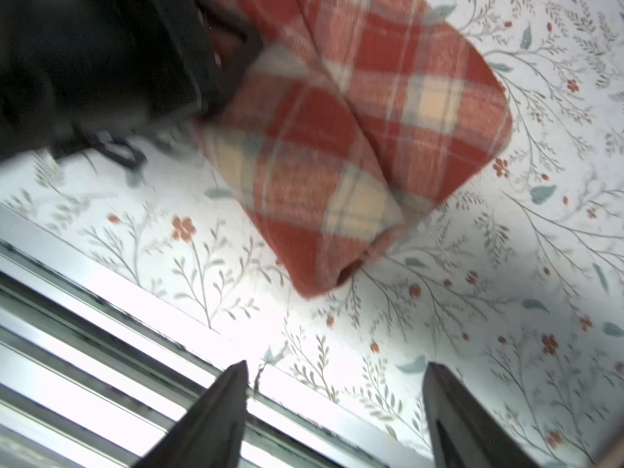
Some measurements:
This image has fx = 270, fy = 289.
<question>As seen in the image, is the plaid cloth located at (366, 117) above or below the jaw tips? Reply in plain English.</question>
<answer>In the image, the plaid cloth located at (366, 117) is above the jaw tips.</answer>
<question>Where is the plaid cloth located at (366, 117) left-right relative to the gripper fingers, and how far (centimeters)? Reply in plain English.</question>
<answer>To line the gripper up with the plaid cloth located at (366, 117), it needs to move 1.8cm right.</answer>
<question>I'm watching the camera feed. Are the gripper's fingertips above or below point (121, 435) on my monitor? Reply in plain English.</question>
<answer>In the photo, the gripper's fingertips are above point (121, 435).</answer>
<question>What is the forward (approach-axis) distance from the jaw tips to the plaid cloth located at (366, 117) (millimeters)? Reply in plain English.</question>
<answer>The approach-axis offset between the TCP and the plaid cloth located at (366, 117) is 189mm.</answer>
